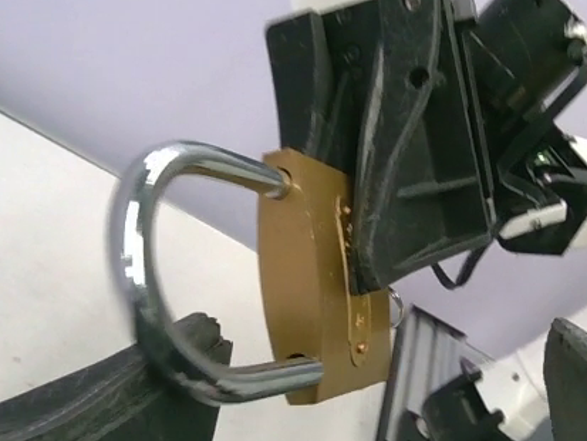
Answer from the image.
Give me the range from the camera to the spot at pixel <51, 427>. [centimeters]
8.5 centimeters, roughly.

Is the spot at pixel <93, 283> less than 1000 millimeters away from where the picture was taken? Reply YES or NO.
YES

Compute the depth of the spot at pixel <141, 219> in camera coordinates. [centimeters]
The depth is 11.1 centimeters.

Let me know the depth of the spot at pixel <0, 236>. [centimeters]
Close to 67.3 centimeters.

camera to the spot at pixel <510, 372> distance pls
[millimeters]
Depth: 522 millimeters.

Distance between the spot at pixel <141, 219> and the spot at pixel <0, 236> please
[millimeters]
About 621 millimeters.

